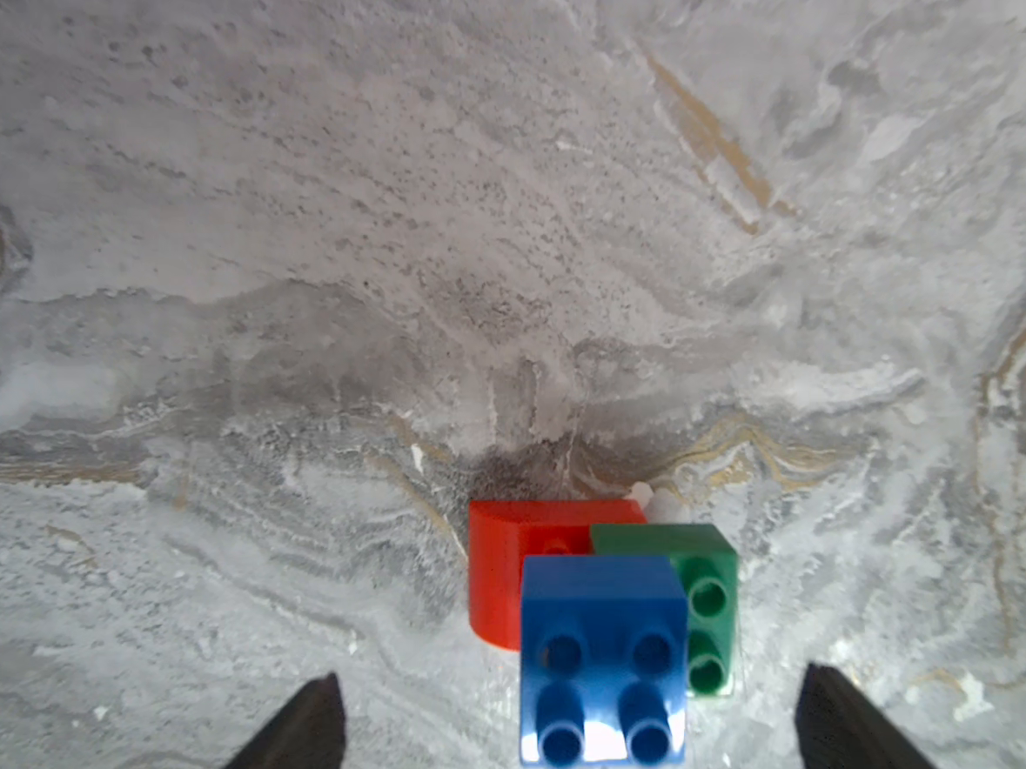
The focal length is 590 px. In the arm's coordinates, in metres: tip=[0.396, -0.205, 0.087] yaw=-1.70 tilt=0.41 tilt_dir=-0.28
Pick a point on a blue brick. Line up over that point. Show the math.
Blue brick: pixel (602, 661)
Where the gripper would land: (567, 657)
Offset right in the image: about 0.006 m
Offset up in the image: about -0.002 m
Image right, in the arm's axes = (cos(yaw), sin(yaw)) = (cos(-1.70), sin(-1.70)) = (-0.129, -0.992)
Image up, in the arm's axes = (-sin(yaw), cos(yaw)) = (0.992, -0.129)
Move = offset right * image right + offset up * image up = 0.006 * (-0.129, -0.992) + (-0.002) * (0.992, -0.129) = (-0.003, -0.006) m
New position = tip + move = (0.396, -0.205) + (-0.003, -0.006) = (0.393, -0.211) m
Distance to move = sqrt((-0.003)^2 + (-0.006)^2) = 0.007 m
Already lined up (within 0.02 m)? 0.007 < 0.02, so yes
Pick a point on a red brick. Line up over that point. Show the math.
Red brick: pixel (496, 573)
Where the gripper would land: (567, 657)
Offset right in the image: about -0.015 m
Offset up in the image: about -0.001 m
Image right, in the arm's axes = (cos(yaw), sin(yaw)) = (cos(-1.70), sin(-1.70)) = (-0.129, -0.992)
Image up, in the arm's axes = (-sin(yaw), cos(yaw)) = (0.992, -0.129)
Move = offset right * image right + offset up * image up = -0.015 * (-0.129, -0.992) + (-0.001) * (0.992, -0.129) = (0.001, 0.015) m
New position = tip + move = (0.396, -0.205) + (0.001, 0.015) = (0.397, -0.190) m
Distance to move = sqrt(0.001^2 + 0.015^2) = 0.015 m
Already lined up (within 0.02 m)? 0.015 < 0.02, so yes
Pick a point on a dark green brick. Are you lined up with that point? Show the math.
Dark green brick: pixel (708, 599)
Where the gripper would land: (567, 657)
Offset right in the image: about 0.032 m
Offset up in the image: about -0.001 m
Image right, in the arm's axes = (cos(yaw), sin(yaw)) = (cos(-1.70), sin(-1.70)) = (-0.129, -0.992)
Image up, in the arm's axes = (-sin(yaw), cos(yaw)) = (0.992, -0.129)
Move = offset right * image right + offset up * image up = 0.032 * (-0.129, -0.992) + (-0.001) * (0.992, -0.129) = (-0.005, -0.032) m
New position = tip + move = (0.396, -0.205) + (-0.005, -0.032) = (0.391, -0.237) m
Distance to move = sqrt((-0.005)^2 + (-0.032)^2) = 0.032 m
Lined up (within 0.02 m)? 0.032 >= 0.02, so no
